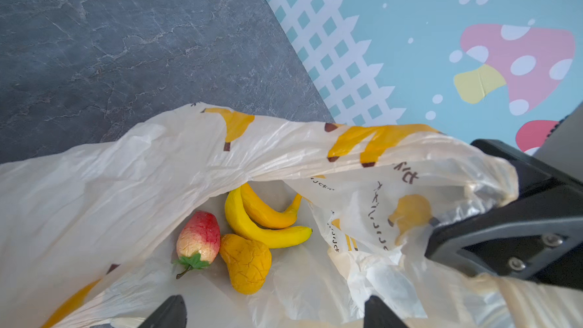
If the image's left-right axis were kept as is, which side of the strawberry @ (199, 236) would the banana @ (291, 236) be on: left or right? Right
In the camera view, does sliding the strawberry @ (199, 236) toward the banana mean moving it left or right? Right
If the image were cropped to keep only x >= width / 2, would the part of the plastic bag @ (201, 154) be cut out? Yes
